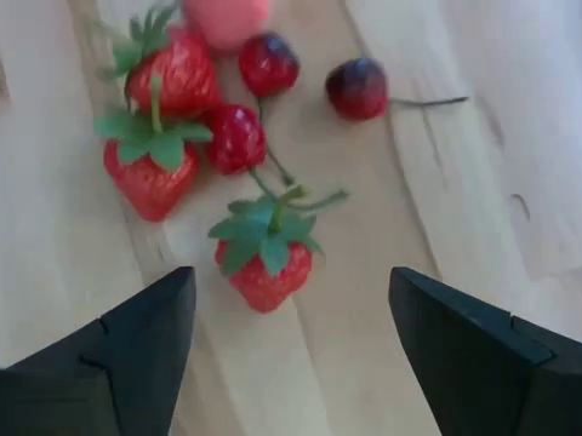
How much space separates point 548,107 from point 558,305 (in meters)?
0.076

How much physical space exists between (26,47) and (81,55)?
0.024 meters

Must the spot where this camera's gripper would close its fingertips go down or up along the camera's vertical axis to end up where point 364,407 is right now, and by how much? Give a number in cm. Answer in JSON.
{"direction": "down", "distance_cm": 5.3}

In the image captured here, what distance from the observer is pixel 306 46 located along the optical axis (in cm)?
15.7

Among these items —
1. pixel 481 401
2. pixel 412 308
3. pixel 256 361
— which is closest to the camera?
pixel 481 401

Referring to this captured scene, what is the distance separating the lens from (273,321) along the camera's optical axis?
0.150 metres

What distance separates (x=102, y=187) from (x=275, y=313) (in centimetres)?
8.4

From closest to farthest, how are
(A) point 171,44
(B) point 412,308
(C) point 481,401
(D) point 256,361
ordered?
(C) point 481,401
(B) point 412,308
(A) point 171,44
(D) point 256,361

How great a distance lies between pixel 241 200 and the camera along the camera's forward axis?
144mm

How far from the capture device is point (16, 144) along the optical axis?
151mm

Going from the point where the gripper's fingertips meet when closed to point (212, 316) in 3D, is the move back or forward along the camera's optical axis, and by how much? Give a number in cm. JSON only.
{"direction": "forward", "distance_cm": 3.9}

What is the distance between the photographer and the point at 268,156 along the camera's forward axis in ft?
0.503

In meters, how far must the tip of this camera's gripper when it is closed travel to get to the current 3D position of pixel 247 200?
0.049

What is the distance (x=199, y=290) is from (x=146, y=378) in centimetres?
8.4

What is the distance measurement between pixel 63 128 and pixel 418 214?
144mm

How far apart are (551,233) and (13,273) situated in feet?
0.682

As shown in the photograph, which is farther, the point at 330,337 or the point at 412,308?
the point at 330,337

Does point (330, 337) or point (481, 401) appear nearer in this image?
point (481, 401)

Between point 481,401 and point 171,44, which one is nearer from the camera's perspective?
point 481,401

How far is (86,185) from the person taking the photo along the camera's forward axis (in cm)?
15.1

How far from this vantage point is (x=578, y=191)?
0.156 m

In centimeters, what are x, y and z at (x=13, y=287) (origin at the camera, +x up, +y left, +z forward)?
(-2.7, 10.9, 14.7)

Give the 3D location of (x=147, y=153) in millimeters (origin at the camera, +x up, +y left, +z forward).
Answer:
(20, 45, 121)

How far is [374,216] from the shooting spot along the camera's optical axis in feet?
0.503

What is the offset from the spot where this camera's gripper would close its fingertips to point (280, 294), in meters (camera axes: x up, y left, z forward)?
(-0.006, 0.007, 0.015)

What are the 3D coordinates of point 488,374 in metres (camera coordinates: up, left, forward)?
(-0.029, -0.036, 0.074)

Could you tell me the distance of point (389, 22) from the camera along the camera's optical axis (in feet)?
0.519
